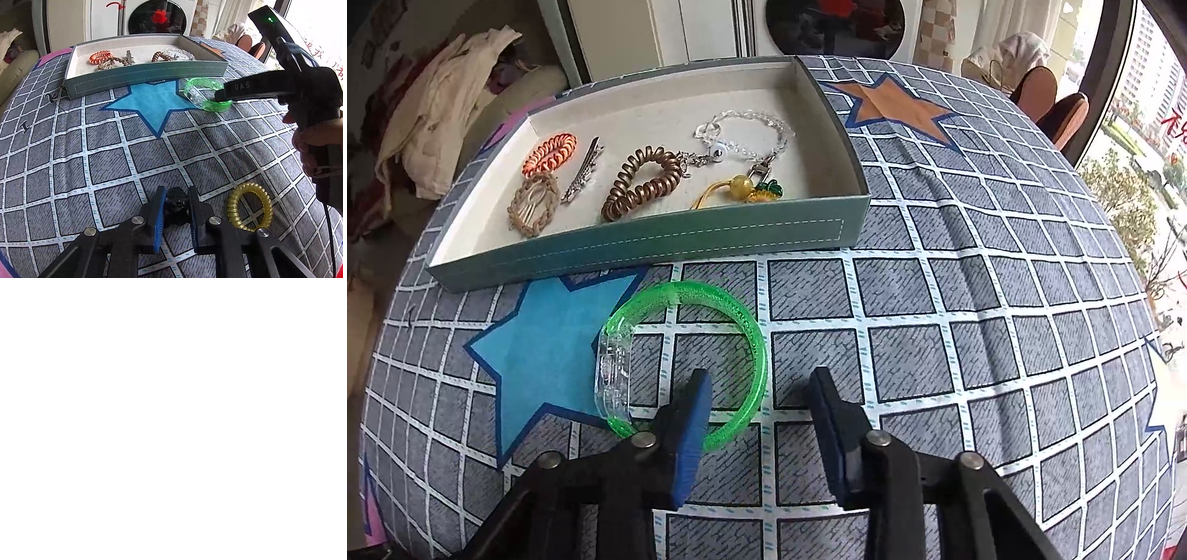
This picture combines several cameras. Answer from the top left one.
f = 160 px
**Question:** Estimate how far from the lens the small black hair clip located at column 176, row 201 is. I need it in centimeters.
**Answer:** 10.3cm

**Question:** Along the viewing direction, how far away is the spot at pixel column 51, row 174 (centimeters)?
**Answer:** 11.9cm

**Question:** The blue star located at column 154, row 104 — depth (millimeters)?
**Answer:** 203mm

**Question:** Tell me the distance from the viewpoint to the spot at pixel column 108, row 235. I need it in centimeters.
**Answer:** 6.4cm

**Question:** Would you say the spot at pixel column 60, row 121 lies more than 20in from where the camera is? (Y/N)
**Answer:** N

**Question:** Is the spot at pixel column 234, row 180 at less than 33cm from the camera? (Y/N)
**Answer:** Y

